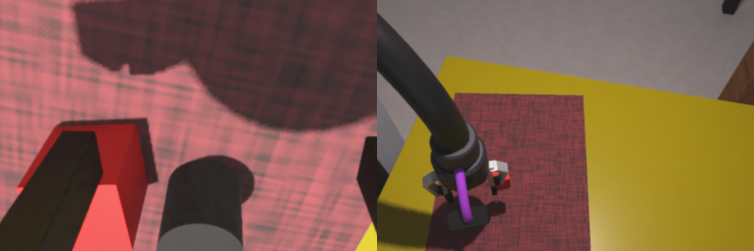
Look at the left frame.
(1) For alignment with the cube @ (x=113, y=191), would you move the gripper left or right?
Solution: Going by the photo, left.
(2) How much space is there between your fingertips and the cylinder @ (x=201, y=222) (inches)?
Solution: Approximately 1.9 inches.
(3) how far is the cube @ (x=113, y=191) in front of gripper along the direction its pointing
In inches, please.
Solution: About 0.5 inches along the axis.
